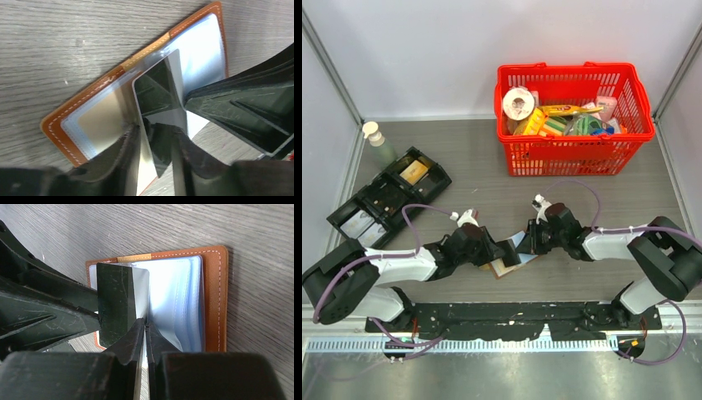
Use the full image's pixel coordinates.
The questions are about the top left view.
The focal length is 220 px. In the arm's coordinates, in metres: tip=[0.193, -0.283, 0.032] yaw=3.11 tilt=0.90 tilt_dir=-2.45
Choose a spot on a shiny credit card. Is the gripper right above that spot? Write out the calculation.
Shiny credit card: pixel (159, 89)
Spot straight below the gripper: (144, 126)
Error right in the picture ≈ 0.014 m
Error up in the picture ≈ 0.025 m
Picture right, in the arm's axes = (cos(yaw), sin(yaw)) = (cos(3.11), sin(3.11)) = (-1.000, 0.032)
Picture up, in the arm's axes = (-sin(yaw), cos(yaw)) = (-0.032, -1.000)
Move = error right × picture right + error up × picture up = 0.014 × (-1.000, 0.032) + 0.025 × (-0.032, -1.000) = (-0.015, -0.025) m
Goal = tip + move = (0.193, -0.283) + (-0.015, -0.025) = (0.178, -0.308) m
Length of the move = √((-0.015)² + (-0.025)²) = 0.029 m
Lined up (within 0.02 m)? 0.029 ≥ 0.02, so no
